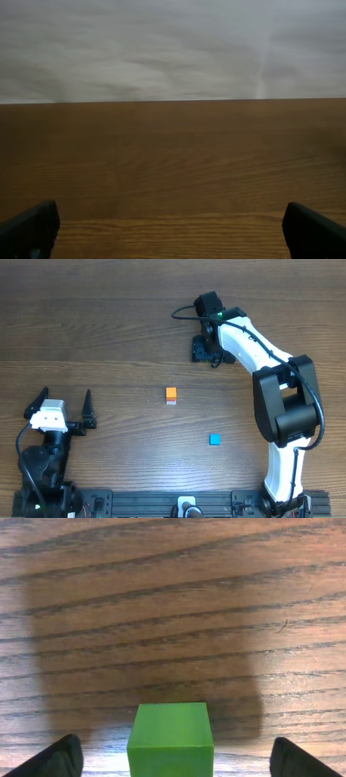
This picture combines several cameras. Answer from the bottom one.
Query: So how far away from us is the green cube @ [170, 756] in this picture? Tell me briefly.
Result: Around 8.0 cm.
